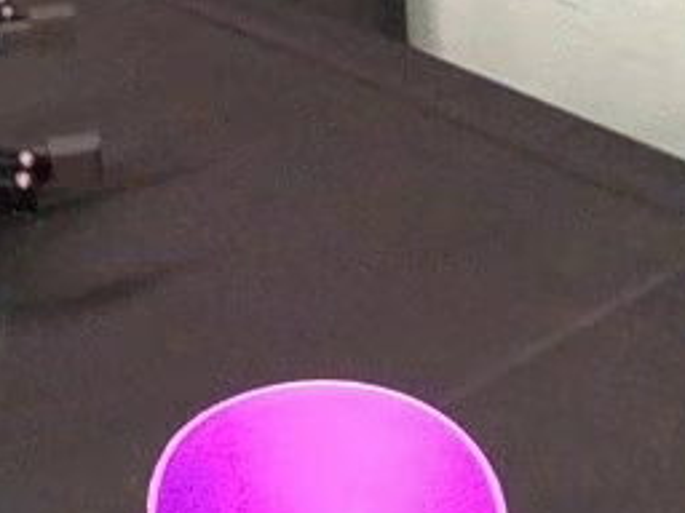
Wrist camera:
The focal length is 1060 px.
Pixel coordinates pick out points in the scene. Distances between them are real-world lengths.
Between the point at (250, 140) and the point at (255, 68), how far is it?
Answer: ~10 centimetres.
Between the point at (683, 271) and the point at (65, 289), how far is it?
Answer: ~26 centimetres.
Between the point at (62, 76) and the point at (183, 343), how far is it?
Answer: ~32 centimetres.
camera to the point at (250, 140) distance pls
Answer: ~57 centimetres.
is the point at (62, 76) behind the point at (65, 289) depth-wise
Answer yes or no.
Answer: Yes.
How far back from the point at (683, 271) is the point at (188, 20) along the optical axis?
Answer: ~30 centimetres.
